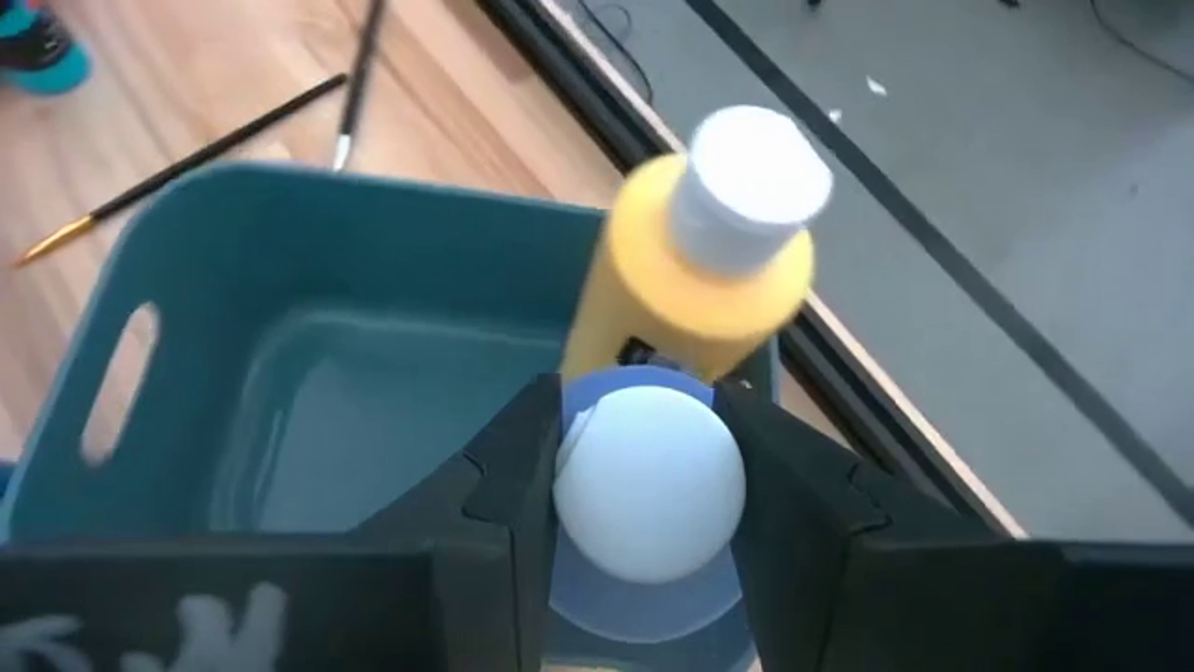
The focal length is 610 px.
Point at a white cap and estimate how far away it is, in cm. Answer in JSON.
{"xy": [756, 183], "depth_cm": 11.4}
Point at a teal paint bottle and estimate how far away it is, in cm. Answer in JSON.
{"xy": [43, 58], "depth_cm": 26.5}
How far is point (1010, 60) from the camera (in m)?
1.675
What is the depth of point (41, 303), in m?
0.243
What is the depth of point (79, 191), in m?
0.263
